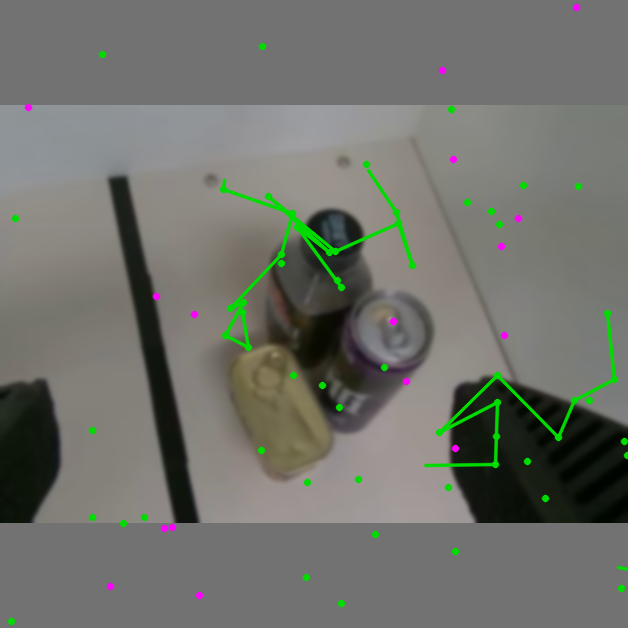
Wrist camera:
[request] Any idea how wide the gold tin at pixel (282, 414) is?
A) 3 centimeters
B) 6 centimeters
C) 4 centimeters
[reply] B) 6 centimeters
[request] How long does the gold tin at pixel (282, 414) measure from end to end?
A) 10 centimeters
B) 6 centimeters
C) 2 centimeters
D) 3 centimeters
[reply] A) 10 centimeters
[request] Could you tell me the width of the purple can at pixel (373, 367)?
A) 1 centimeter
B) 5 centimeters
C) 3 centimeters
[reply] B) 5 centimeters
